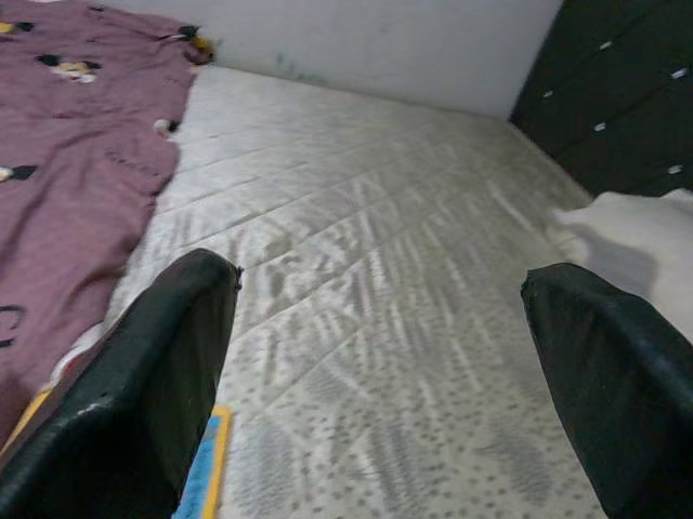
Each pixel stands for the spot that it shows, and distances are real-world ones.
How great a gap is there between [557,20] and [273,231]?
1213 mm

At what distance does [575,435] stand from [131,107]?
1025 millimetres

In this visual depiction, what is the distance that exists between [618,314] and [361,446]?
0.449 m

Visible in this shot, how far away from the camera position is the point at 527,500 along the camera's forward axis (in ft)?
1.559

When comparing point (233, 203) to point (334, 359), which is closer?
point (334, 359)

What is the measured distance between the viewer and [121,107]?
90.6 cm

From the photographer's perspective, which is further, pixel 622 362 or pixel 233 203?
pixel 233 203

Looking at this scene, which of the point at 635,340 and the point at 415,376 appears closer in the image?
the point at 635,340

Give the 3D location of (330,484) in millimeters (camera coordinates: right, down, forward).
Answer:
(-17, 226, 437)

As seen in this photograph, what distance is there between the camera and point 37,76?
0.913 m

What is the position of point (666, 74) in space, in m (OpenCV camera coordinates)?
(0.738, -0.426, 1.027)

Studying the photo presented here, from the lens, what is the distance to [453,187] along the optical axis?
1047mm

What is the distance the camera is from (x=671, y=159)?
1.000 m

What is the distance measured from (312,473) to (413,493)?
0.105 meters

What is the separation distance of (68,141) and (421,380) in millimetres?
711

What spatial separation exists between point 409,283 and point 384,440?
286 mm

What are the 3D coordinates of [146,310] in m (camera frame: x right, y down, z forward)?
(-0.031, 0.008, 0.068)

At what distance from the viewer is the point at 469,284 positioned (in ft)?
2.481

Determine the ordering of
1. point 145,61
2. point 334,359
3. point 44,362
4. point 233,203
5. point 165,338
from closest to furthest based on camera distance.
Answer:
1. point 165,338
2. point 44,362
3. point 334,359
4. point 233,203
5. point 145,61

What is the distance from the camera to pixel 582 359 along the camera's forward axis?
0.259ft

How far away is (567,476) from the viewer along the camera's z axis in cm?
51.0

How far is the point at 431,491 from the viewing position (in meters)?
0.457

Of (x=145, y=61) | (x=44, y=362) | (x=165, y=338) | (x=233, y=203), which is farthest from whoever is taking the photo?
(x=145, y=61)
